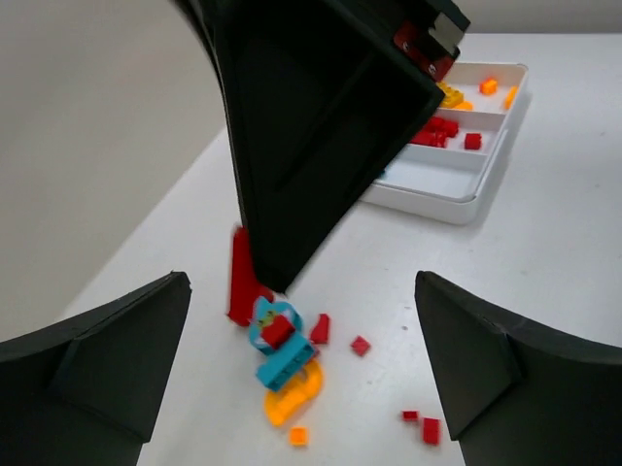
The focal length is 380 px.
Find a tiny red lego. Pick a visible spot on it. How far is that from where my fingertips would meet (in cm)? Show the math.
Where the fingertips would meet: pixel (298, 280), depth ≈ 14.9 cm
Tiny red lego: pixel (321, 332), depth ≈ 43.4 cm
Forward = object depth − fingertip depth = 43.4 − 14.9 = 28.5 cm
Right of the fingertips ≈ 1.4 cm
Down from the fingertips ≈ 9.1 cm
Total distance = √(forward² + right² + down²) = √(28.5² + 1.4² + 9.1²) = 30.0 cm
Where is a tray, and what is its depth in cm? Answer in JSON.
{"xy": [437, 183], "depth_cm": 51.1}
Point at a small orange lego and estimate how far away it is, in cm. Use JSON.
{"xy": [298, 436], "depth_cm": 38.3}
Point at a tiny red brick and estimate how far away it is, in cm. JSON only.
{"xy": [431, 429], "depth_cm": 35.0}
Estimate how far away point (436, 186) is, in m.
0.508
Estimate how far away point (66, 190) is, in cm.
53.4
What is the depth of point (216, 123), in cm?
72.2
